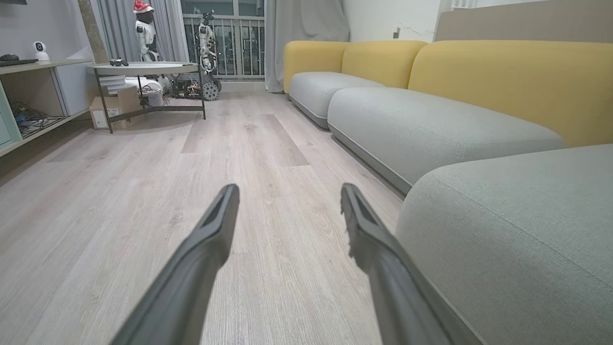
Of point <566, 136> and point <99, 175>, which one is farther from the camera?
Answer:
point <99, 175>
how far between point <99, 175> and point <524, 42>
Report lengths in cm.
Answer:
215.3 cm
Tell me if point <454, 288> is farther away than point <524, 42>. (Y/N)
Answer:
N
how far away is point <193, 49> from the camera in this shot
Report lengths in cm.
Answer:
330.4 cm
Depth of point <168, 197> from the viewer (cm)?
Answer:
106.9 cm
